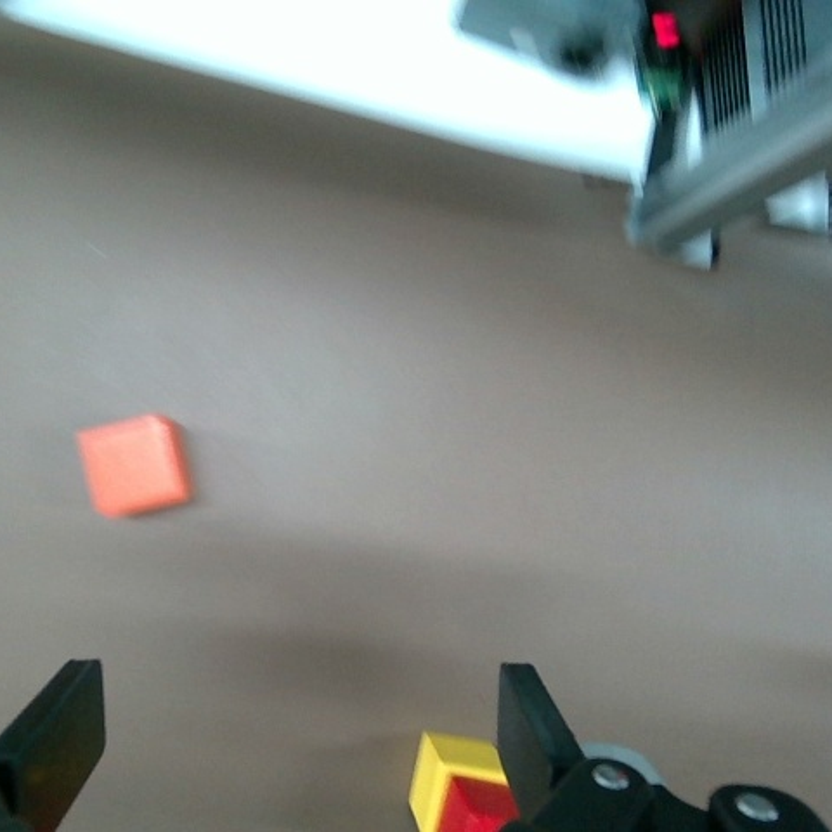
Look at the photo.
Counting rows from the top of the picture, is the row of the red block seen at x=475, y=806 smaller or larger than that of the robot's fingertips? Larger
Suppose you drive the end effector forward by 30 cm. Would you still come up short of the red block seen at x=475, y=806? No
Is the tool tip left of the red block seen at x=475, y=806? Yes
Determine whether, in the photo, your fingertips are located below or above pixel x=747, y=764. Above
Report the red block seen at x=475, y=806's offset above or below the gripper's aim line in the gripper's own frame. Down: 17.2 cm
